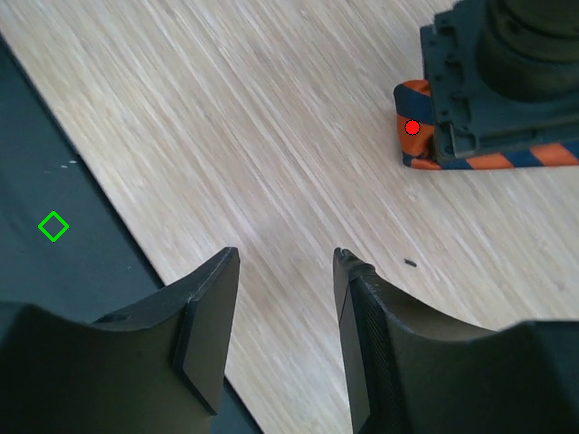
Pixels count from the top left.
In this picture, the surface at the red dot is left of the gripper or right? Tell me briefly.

Pretty sure it's right.

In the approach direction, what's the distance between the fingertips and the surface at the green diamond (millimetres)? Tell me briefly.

Something like 67 millimeters.

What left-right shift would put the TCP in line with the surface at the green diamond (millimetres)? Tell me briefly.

From here, 161 millimeters left.

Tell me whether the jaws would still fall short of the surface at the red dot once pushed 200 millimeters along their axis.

nope

